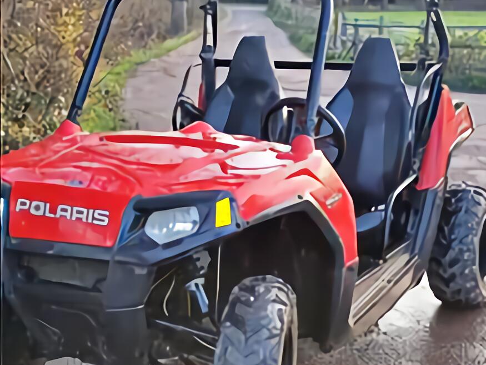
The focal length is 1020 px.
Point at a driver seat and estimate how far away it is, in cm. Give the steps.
Position in the image: (374, 126)
Opposite edges: (369, 211), (375, 37)
Span in the image = √((375 − 369)² + (211 − 37)²) = 174 px
Actual span ≈ 79.9 cm
Distance = focal length × actual span / span in the image = 1020 × 79.9 / 174 = 468.4 cm
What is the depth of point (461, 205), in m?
4.83
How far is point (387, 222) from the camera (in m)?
4.43
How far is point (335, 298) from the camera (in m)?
3.81
